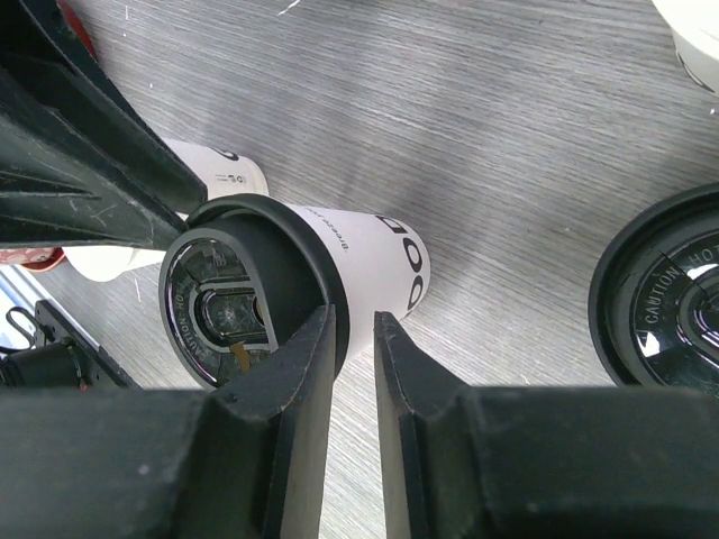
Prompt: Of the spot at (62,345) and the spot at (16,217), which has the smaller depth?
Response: The spot at (16,217).

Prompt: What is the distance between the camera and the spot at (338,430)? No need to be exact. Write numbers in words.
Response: Thirty-one centimetres.

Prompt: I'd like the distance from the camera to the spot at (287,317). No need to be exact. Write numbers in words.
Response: Fifteen centimetres.

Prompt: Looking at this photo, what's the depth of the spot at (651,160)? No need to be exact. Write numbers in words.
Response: Nineteen centimetres.

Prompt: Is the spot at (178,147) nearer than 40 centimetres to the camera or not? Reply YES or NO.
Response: YES.

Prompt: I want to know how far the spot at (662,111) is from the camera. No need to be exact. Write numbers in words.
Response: Eighteen centimetres.

